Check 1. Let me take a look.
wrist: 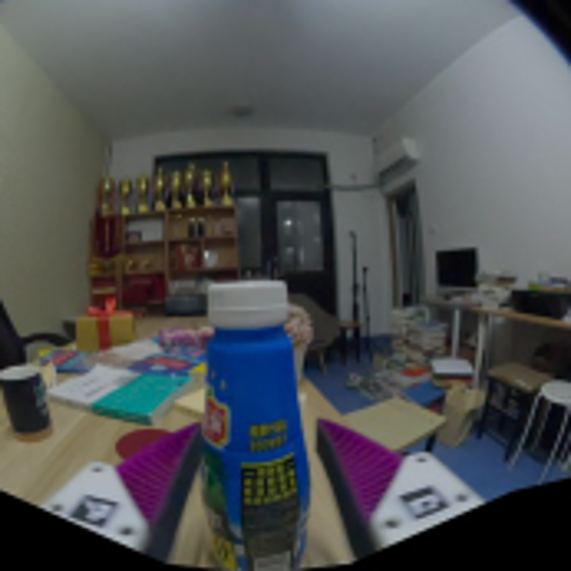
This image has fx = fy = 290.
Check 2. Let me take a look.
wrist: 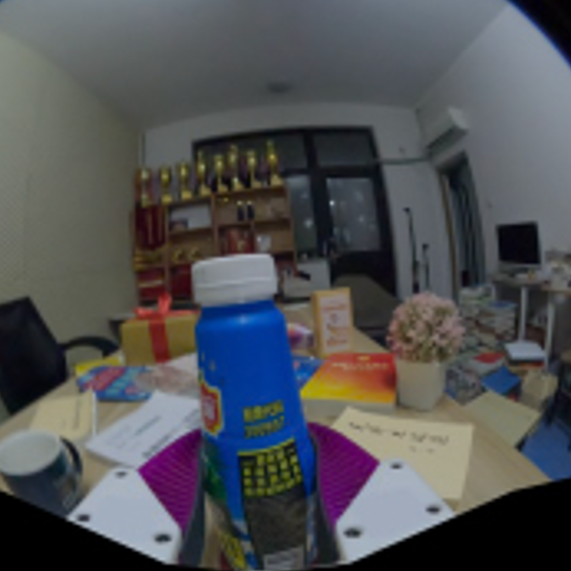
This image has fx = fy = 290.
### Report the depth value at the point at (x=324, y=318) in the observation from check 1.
around 308 centimeters

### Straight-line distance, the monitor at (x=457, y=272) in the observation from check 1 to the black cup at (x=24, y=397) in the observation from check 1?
around 289 centimeters

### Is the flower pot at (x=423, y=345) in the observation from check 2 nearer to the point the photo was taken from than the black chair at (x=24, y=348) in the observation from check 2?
yes

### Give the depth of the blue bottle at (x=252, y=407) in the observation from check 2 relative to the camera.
around 9 centimeters

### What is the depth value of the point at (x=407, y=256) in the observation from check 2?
around 339 centimeters

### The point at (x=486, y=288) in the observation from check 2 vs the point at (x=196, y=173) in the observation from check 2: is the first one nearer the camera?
yes

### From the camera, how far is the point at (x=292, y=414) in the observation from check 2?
around 10 centimeters

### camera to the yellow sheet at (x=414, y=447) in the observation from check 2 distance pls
around 26 centimeters

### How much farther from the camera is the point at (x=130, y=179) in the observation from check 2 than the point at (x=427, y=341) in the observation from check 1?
90 centimeters

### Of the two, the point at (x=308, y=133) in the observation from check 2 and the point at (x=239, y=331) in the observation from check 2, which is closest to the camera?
the point at (x=239, y=331) in the observation from check 2

